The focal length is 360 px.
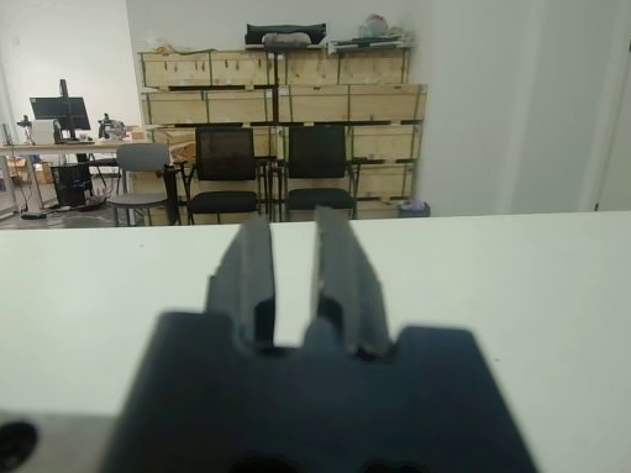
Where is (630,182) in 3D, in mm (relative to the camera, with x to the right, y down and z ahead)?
(1950, -335, 2375)

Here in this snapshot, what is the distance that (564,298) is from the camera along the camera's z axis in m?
0.381

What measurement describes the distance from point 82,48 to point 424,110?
330.6 cm

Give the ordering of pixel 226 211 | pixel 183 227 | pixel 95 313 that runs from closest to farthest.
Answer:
pixel 95 313 < pixel 183 227 < pixel 226 211

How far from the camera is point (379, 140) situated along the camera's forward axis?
2.699 m

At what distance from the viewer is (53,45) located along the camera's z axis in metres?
3.483

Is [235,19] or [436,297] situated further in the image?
[235,19]

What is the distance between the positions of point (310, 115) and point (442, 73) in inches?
36.48

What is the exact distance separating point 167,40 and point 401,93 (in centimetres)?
173.9

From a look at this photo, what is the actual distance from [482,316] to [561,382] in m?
0.090

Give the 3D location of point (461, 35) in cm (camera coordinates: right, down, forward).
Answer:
(95.4, -132.3, 251.8)

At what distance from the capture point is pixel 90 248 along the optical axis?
518 millimetres

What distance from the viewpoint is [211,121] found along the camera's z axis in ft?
8.438

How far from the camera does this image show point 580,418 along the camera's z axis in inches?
8.97

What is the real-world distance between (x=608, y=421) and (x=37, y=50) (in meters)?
4.806

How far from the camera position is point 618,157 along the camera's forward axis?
2.478m

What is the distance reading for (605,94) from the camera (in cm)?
253.7

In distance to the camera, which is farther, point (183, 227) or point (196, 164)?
point (196, 164)

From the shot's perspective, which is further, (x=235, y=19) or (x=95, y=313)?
(x=235, y=19)

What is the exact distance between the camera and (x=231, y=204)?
236.4 cm

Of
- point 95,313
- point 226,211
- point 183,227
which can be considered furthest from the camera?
point 226,211

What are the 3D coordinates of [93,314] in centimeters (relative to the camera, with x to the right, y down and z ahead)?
(-21.7, 7.6, 34.0)

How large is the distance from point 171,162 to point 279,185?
2.410 ft
